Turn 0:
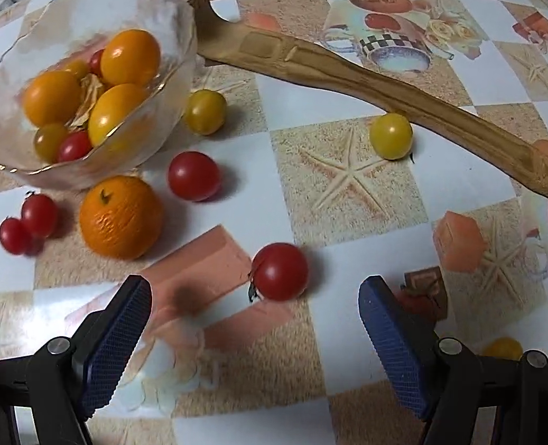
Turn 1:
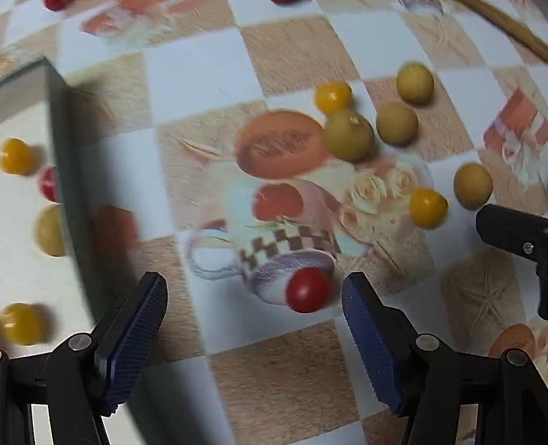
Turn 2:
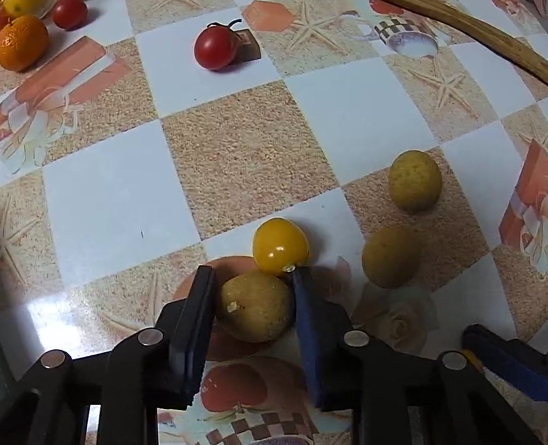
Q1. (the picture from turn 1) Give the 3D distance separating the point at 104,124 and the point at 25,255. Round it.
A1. About 4 in apart.

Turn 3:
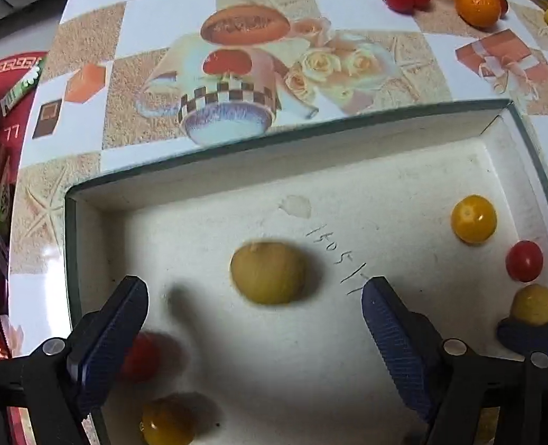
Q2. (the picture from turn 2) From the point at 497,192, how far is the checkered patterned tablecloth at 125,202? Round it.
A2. Best guess: 8 in.

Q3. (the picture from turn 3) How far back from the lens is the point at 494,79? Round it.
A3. 7 in or so.

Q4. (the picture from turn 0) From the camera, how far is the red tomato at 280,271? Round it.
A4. 5 in.

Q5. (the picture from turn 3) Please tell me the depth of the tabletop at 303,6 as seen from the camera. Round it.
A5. It's roughly 7 in from the lens.

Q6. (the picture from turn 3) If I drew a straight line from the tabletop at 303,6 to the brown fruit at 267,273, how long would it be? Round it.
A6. Estimated: 7 in.

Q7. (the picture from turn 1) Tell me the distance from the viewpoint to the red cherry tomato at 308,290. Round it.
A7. Around 6 in.

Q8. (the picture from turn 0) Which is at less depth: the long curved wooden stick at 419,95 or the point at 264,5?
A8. The closer one is the long curved wooden stick at 419,95.

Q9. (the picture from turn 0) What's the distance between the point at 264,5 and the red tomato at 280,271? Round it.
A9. About 7 in, straight-line.

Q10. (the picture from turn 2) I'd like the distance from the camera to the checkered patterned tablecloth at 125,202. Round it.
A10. The checkered patterned tablecloth at 125,202 sits about 5 in away.

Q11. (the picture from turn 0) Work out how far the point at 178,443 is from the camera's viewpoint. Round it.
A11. 4 in from the camera.

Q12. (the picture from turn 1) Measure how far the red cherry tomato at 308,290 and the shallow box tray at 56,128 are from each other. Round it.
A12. About 6 in.

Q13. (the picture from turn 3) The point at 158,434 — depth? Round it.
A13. 4 in, roughly.

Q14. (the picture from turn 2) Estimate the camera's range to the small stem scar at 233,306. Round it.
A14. Roughly 4 in.

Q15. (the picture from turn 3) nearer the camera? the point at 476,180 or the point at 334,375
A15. The nearer one is the point at 334,375.

